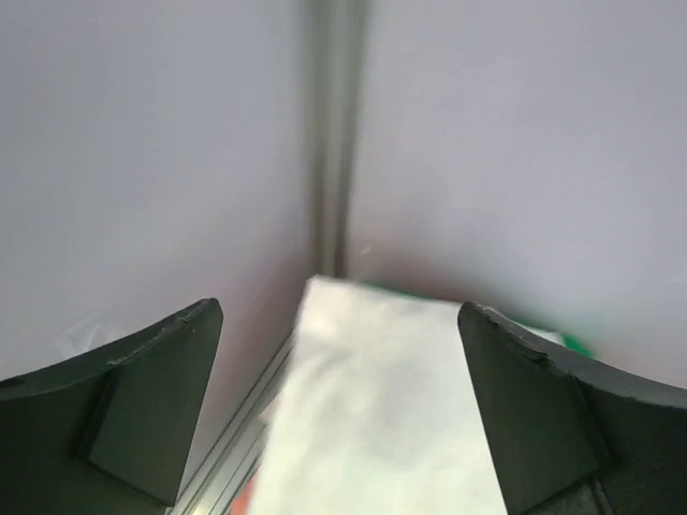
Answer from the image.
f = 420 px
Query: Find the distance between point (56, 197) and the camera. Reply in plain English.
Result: Seen from the camera, point (56, 197) lies at a depth of 14.4 cm.
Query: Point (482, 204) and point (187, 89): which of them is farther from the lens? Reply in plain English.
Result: Between point (187, 89) and point (482, 204), the one that lies farther from the camera is point (482, 204).
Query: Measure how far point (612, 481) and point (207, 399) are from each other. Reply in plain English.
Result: Point (612, 481) and point (207, 399) are 32.4 cm apart.
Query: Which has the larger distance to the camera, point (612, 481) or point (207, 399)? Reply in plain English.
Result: When point (612, 481) and point (207, 399) are compared by camera distance, the farther is point (207, 399).
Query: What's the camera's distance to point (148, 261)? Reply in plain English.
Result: The scene depth at point (148, 261) is 20.1 cm.
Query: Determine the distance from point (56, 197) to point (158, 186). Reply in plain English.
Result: Point (56, 197) and point (158, 186) sit about 4.8 cm from each other.
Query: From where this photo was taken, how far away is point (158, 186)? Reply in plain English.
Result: The range from the camera to point (158, 186) is 18.8 cm.
